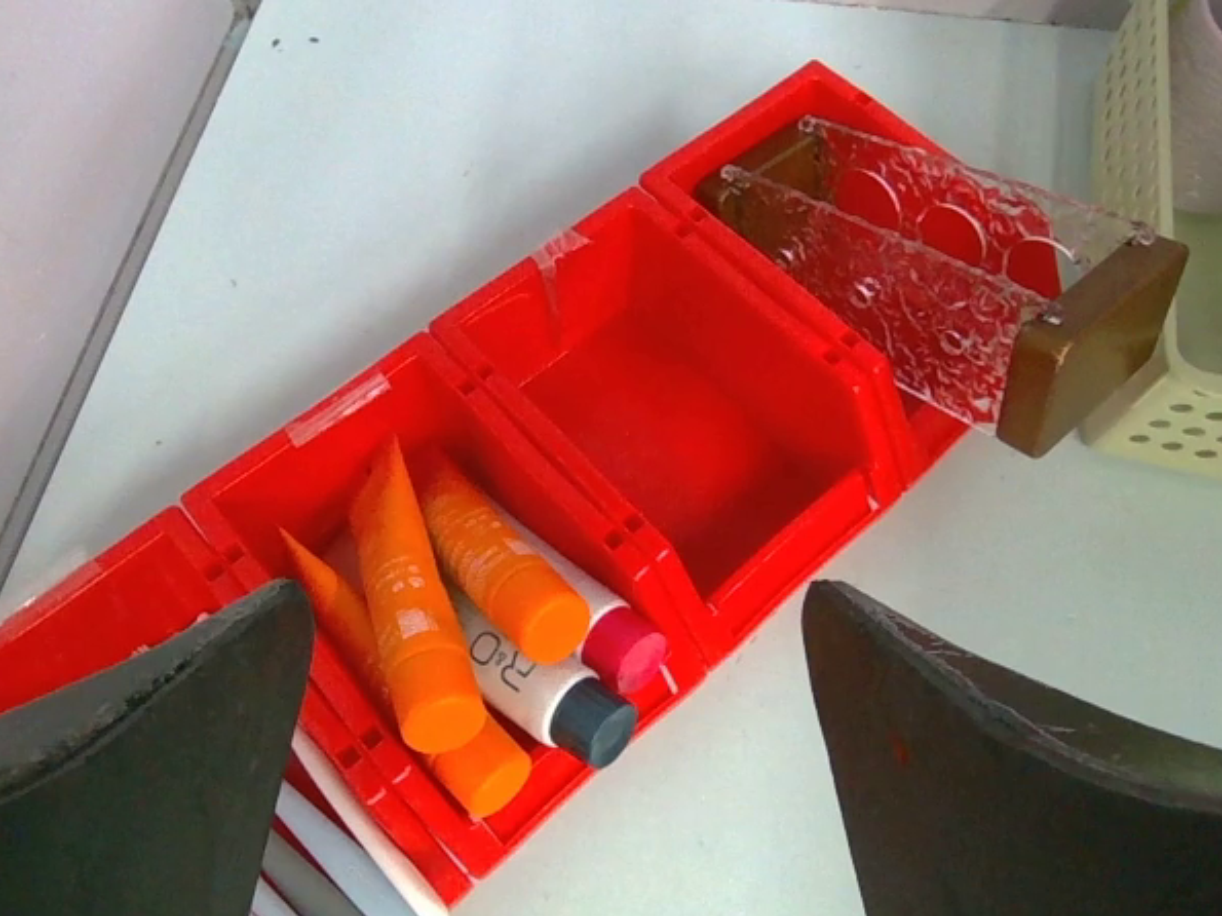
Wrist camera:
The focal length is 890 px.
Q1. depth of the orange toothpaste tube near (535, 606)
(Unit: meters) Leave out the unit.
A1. 0.307

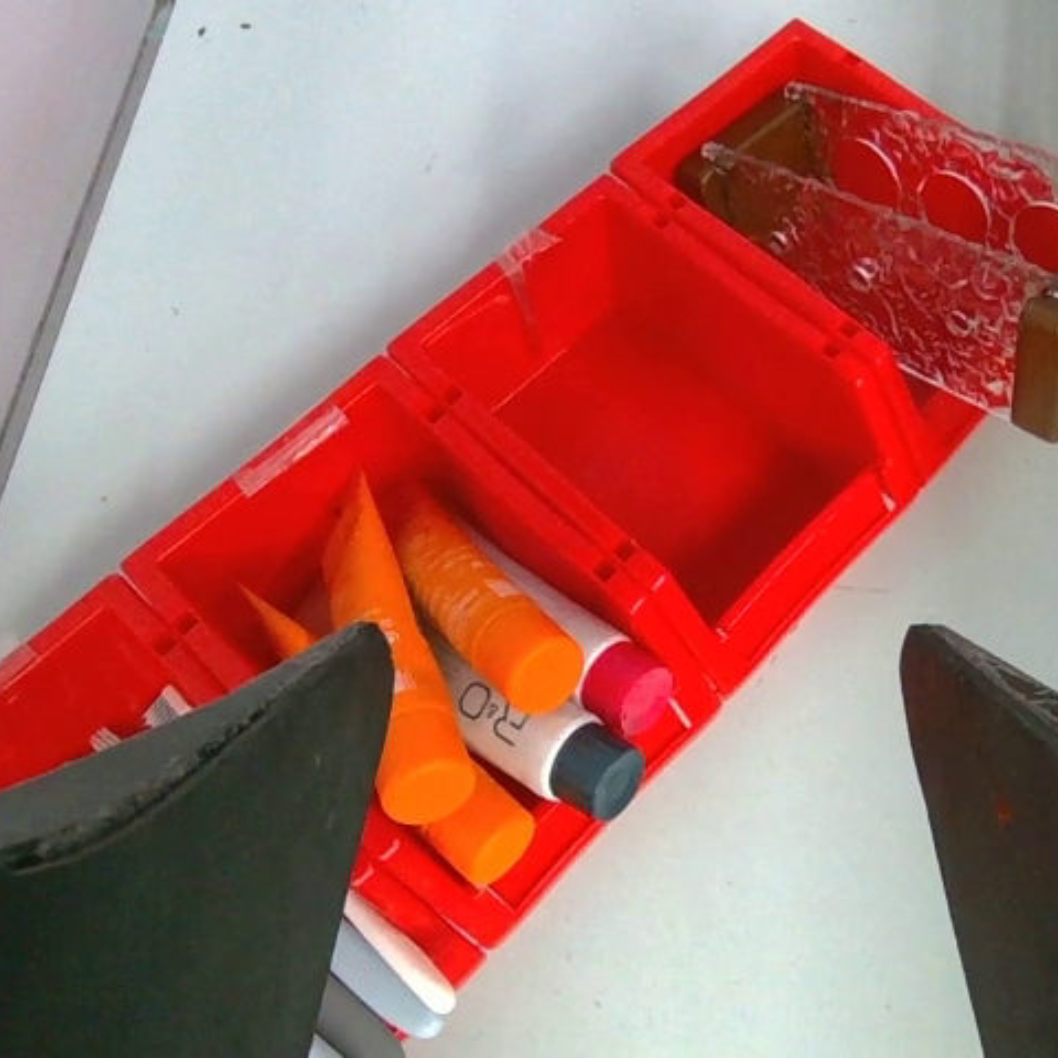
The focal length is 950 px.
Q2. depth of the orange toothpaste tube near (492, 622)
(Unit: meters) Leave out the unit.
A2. 0.309

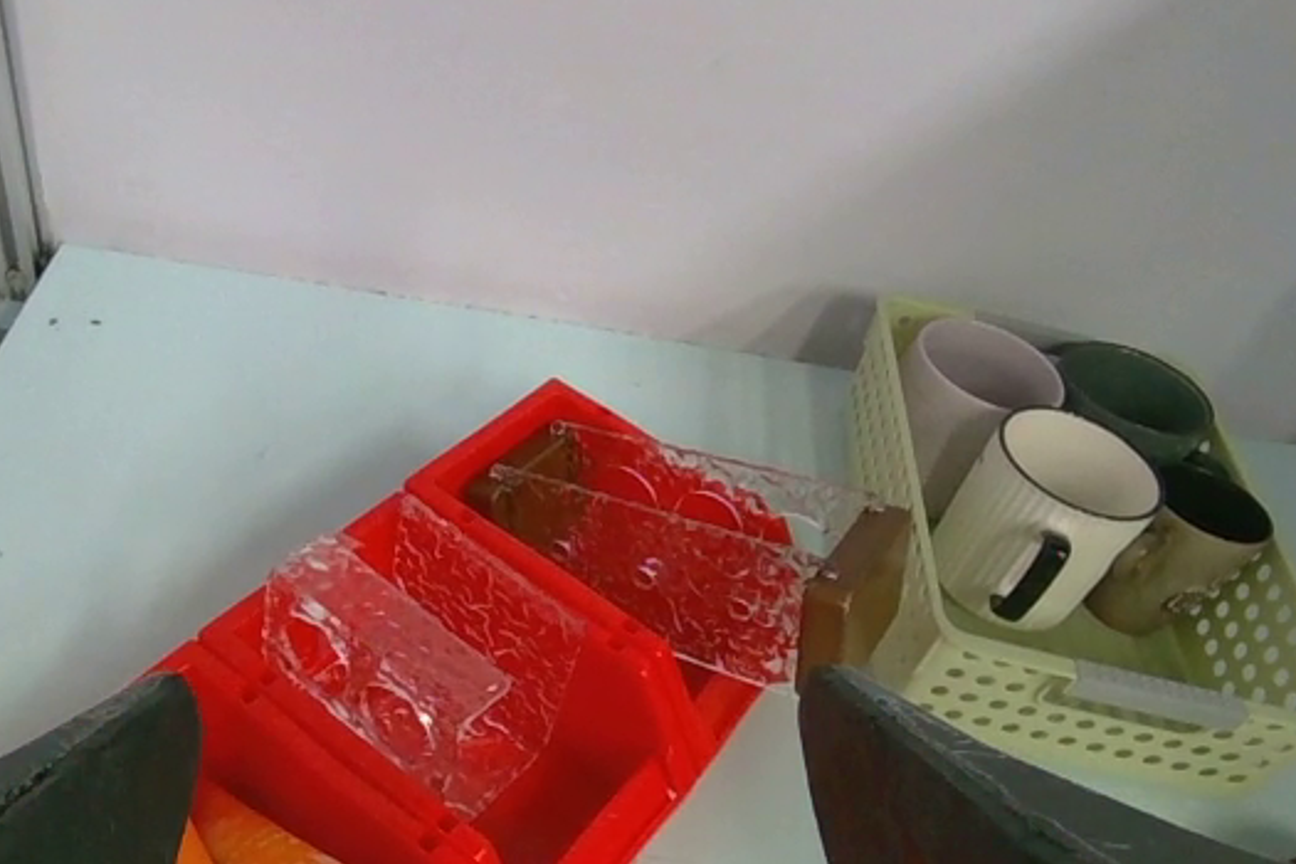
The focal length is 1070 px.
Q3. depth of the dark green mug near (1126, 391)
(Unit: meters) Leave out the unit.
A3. 0.637

